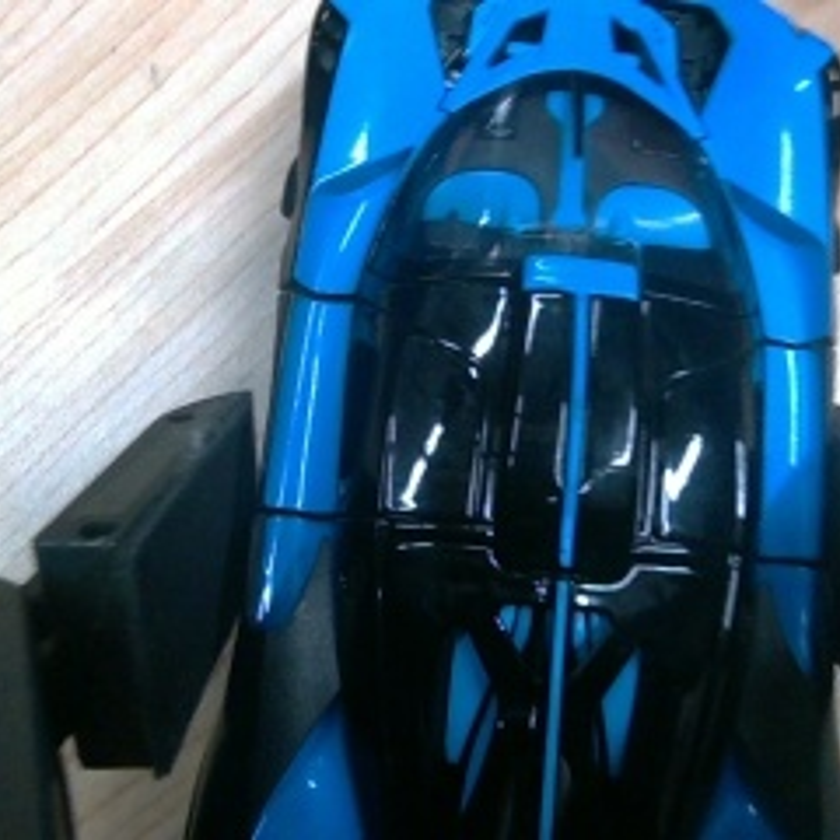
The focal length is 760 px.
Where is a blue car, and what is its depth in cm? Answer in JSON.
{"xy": [533, 607], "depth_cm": 7.0}
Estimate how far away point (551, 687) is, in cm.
7.0
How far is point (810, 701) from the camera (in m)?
0.073
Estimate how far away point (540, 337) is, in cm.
7.2
